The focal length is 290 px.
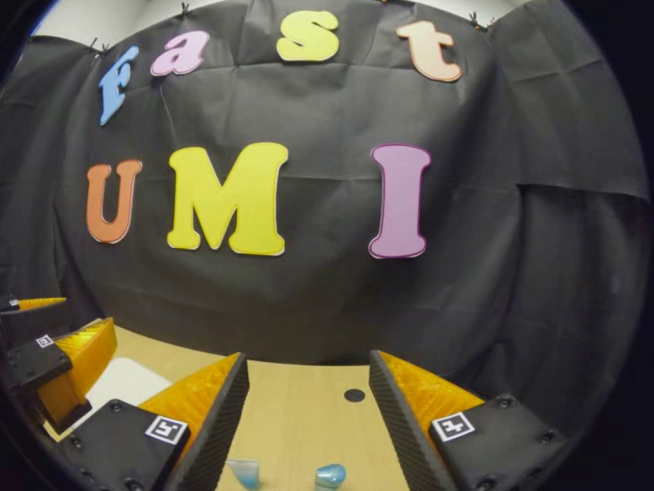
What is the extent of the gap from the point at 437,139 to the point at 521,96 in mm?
437

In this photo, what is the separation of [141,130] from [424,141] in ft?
2.85

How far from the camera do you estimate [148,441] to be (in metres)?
0.05

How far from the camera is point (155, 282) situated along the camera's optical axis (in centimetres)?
78.3

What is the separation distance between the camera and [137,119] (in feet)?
2.42

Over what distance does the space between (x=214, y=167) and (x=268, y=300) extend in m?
0.44

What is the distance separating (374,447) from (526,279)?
76.1cm

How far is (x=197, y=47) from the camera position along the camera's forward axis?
70.7 cm

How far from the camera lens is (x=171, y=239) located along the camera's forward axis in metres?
0.76

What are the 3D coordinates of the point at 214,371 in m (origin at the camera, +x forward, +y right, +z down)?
(0.117, -0.051, 0.066)

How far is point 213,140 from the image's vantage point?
2.403ft

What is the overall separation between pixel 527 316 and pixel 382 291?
0.55 metres

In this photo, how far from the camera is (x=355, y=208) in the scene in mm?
751

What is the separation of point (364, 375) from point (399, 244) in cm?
42.4

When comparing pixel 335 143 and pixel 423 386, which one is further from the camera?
pixel 335 143

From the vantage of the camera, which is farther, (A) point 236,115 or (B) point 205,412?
(A) point 236,115

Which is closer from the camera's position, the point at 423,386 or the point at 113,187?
the point at 423,386

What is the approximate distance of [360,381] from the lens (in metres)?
0.72

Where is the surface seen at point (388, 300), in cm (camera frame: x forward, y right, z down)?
(79.3, 17.2, 17.2)

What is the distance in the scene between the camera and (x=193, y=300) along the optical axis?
2.573 ft

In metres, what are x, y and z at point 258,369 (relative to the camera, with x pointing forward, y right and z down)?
(0.724, -0.182, 0.385)
